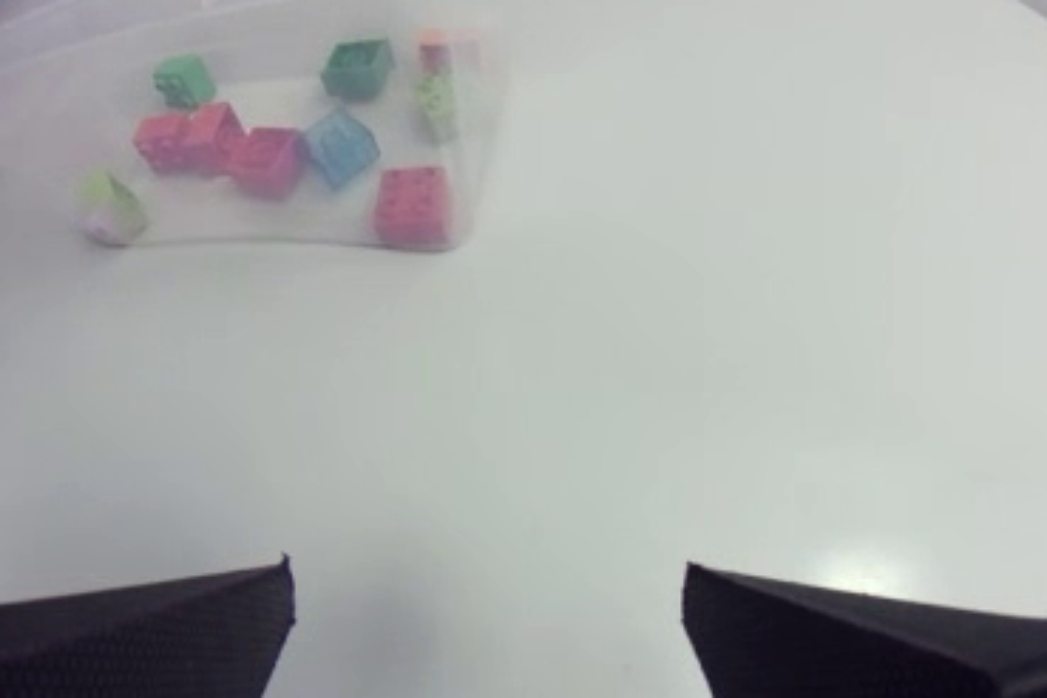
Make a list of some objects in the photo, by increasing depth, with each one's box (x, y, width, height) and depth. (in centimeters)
green cube: [321, 40, 73, 62], 18.2 cm
green cube: [153, 54, 63, 57], 18.7 cm
green cube: [414, 74, 43, 68], 19.1 cm
red cube: [182, 102, 62, 77], 21.9 cm
red cube: [133, 113, 54, 60], 22.2 cm
blue cube: [304, 111, 76, 79], 22.4 cm
red cube: [227, 128, 79, 73], 23.9 cm
red cube: [375, 167, 76, 83], 26.3 cm

